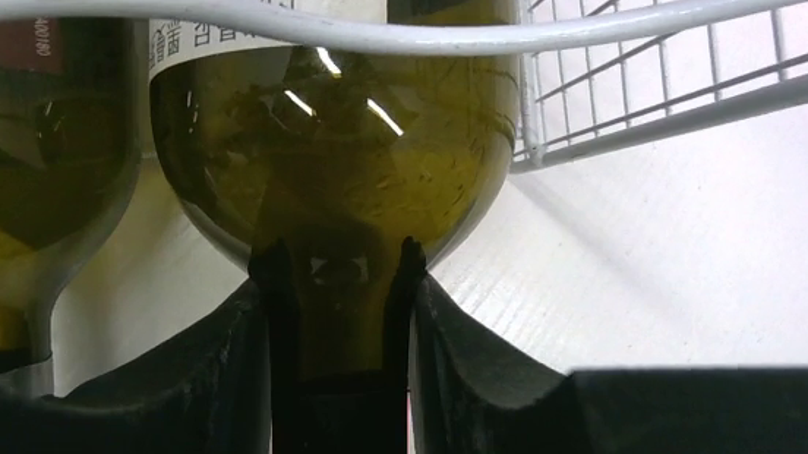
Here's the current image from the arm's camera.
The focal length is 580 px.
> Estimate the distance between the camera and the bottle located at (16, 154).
Roughly 0.100 metres
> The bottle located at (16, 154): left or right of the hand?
Left
